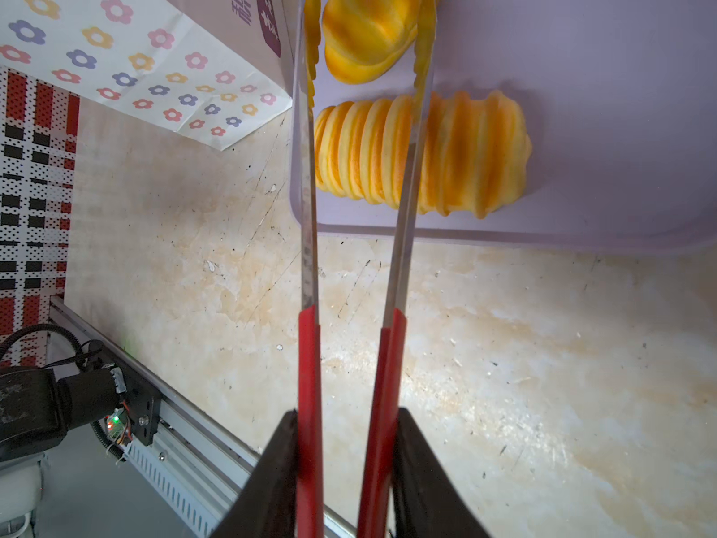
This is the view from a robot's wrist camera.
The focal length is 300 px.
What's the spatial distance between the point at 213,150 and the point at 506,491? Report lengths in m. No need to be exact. The distance is about 0.38 m.
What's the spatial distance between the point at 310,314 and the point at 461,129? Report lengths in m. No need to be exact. The distance is about 0.13 m.
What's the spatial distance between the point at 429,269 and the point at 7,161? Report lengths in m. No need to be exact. The distance is about 0.73 m.
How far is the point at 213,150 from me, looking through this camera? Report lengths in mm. The camera is 329 mm from the point at 213,150.
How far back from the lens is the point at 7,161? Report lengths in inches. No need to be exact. The point at 7,161 sits about 19 in away.
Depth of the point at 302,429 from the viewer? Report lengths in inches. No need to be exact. Maybe 3 in.
